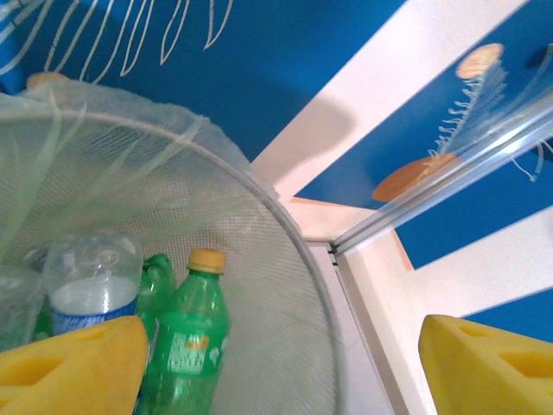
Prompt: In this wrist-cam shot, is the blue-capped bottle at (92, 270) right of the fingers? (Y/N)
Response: N

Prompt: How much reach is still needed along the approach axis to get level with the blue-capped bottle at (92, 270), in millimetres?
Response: 118

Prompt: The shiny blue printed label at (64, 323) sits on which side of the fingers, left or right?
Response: left

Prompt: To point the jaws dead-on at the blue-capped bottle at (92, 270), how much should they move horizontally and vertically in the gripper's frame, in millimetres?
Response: left 128; down 66

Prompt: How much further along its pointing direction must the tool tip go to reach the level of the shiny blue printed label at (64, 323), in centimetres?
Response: 10

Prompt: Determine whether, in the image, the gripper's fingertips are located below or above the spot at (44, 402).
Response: above

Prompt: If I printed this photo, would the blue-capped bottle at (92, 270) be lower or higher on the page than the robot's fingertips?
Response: higher

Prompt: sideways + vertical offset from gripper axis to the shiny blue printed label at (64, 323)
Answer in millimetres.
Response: left 143; down 94

